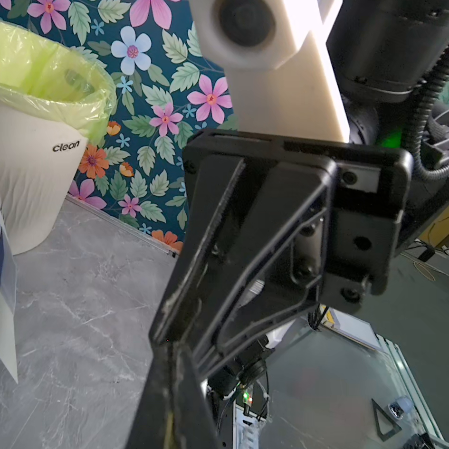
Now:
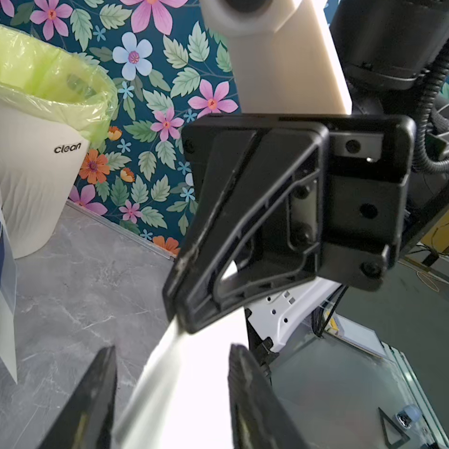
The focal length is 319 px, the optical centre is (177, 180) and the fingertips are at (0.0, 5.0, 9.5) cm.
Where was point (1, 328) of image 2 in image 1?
[1, 330]
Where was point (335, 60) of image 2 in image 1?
[334, 91]
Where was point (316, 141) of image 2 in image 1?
[324, 181]
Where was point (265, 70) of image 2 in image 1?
[265, 100]
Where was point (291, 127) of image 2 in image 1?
[297, 161]
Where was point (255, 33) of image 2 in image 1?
[255, 68]
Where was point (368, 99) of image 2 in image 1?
[363, 110]
